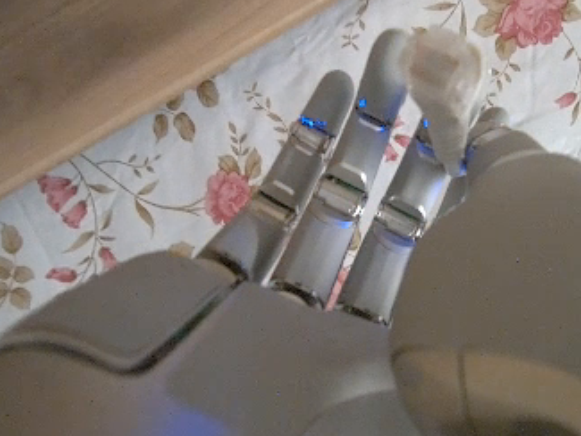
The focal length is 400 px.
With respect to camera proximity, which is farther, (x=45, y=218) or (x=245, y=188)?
(x=45, y=218)

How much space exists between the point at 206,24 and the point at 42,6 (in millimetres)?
97

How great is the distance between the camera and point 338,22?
0.36 meters

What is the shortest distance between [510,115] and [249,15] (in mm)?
227

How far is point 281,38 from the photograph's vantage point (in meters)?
0.38

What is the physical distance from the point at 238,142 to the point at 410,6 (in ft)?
0.64

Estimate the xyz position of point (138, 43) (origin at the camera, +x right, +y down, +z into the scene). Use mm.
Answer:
(-100, -111, 305)

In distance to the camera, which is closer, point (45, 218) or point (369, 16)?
point (369, 16)

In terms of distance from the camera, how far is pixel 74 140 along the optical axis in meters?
0.37

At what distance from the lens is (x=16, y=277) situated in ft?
1.42

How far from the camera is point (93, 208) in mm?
419

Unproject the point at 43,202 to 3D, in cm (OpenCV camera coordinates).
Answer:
(-22.3, -1.3, 43.2)

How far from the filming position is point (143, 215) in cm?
40.5

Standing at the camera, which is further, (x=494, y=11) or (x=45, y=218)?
(x=45, y=218)

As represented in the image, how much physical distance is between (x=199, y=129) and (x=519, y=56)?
296 mm

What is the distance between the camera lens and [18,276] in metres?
0.43

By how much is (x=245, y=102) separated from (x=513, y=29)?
0.25m

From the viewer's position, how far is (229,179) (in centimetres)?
38.4

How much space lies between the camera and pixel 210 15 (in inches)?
12.03

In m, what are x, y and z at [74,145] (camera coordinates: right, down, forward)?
(-0.171, -0.055, 0.374)

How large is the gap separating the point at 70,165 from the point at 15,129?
0.09 m
